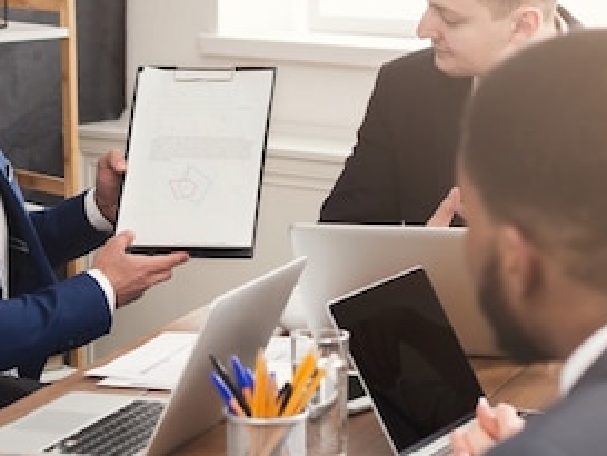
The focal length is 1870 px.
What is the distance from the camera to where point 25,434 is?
2261 millimetres

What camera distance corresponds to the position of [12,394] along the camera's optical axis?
2.79 meters

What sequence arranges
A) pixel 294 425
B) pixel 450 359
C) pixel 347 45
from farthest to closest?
pixel 347 45 → pixel 450 359 → pixel 294 425

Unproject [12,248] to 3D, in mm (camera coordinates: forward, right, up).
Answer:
(3321, -519, -36)

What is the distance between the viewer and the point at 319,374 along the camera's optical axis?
205 cm

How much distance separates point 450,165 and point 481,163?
2.22 meters

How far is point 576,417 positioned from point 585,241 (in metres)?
0.14

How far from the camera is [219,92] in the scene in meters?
3.24

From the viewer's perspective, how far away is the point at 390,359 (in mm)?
2309

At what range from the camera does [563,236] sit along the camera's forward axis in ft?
4.12

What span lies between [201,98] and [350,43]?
151 centimetres

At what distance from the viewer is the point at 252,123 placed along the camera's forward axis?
10.7 feet

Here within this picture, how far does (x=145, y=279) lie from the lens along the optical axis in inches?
124

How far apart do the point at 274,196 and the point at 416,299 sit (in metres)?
2.34

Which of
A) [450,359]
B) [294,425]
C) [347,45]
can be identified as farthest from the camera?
[347,45]

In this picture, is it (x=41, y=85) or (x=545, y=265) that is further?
(x=41, y=85)

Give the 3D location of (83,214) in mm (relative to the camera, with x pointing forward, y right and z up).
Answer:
(3489, -412, 25)

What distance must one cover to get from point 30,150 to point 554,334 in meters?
3.65

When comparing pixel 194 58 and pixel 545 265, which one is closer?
pixel 545 265

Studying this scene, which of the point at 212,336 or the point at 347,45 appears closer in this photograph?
the point at 212,336

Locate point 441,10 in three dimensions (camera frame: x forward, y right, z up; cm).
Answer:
(334, 24, 39)

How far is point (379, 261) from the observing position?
8.72ft

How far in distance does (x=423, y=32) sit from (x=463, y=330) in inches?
31.2
